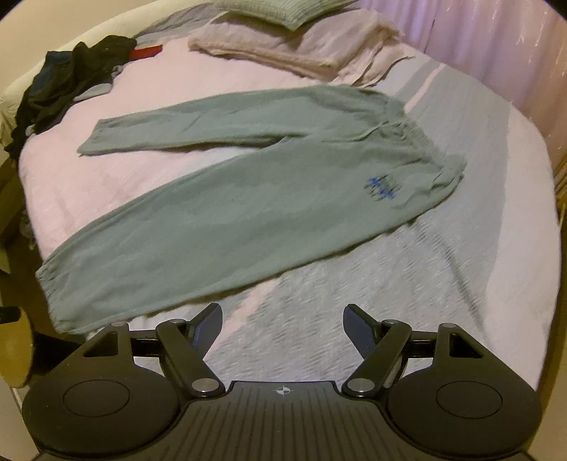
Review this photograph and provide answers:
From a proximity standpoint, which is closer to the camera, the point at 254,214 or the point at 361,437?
the point at 361,437

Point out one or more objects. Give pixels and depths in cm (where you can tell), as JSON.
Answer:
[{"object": "blue logo", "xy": [381, 188], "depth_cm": 42.1}, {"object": "pink curtain", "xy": [496, 46]}]

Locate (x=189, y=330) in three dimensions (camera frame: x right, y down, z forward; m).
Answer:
(-0.031, 0.031, 0.091)

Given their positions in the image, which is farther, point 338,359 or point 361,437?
point 338,359

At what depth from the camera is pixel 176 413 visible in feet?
0.153

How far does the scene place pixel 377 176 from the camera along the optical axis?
1.428ft

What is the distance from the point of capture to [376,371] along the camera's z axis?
6.2 cm

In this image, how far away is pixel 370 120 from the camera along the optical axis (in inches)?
20.50

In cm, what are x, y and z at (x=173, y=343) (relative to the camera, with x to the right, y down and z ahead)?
(-3.3, 3.1, 7.8)

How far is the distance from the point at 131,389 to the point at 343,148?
1.633ft

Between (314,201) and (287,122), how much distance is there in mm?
219

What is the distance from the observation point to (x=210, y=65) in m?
0.711

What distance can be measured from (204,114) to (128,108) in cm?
29.3

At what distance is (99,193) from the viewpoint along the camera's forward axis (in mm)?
462

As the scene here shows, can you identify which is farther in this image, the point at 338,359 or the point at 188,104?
the point at 188,104

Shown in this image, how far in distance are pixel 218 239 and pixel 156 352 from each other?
31.7cm

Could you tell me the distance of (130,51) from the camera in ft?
2.732

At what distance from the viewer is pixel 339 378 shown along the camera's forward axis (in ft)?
0.965
